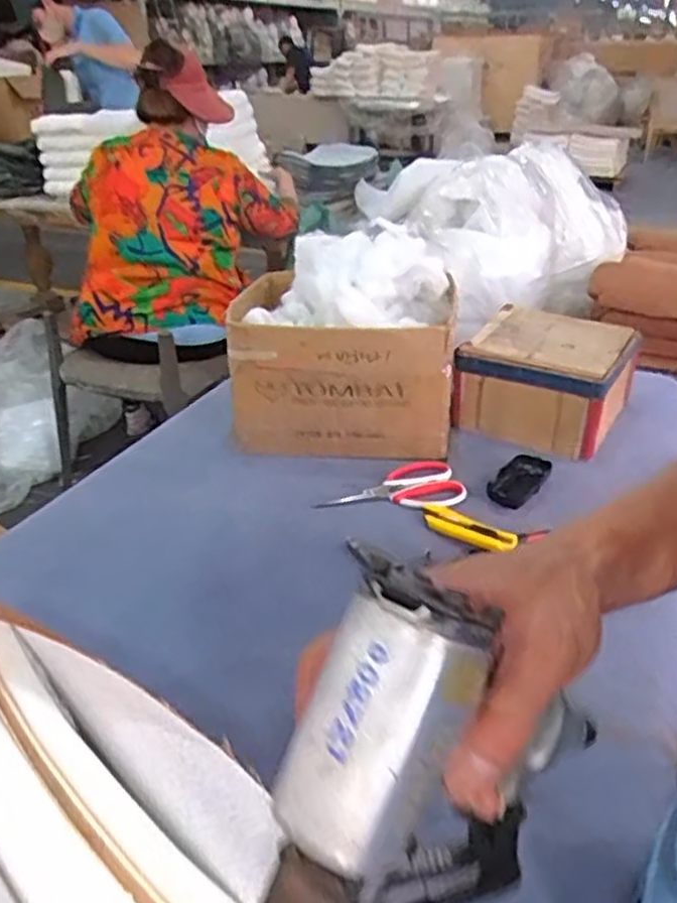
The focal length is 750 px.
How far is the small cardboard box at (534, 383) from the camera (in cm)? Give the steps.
Edge pixels: (454, 358), (628, 396)
Physical span ≈ 26.6 cm
Apparent span = √((628 − 454)² + (396 − 358)²) = 178 px
Depth = focal length × physical span / apparent span = 750 × 26.6 / 178 = 112.1 cm
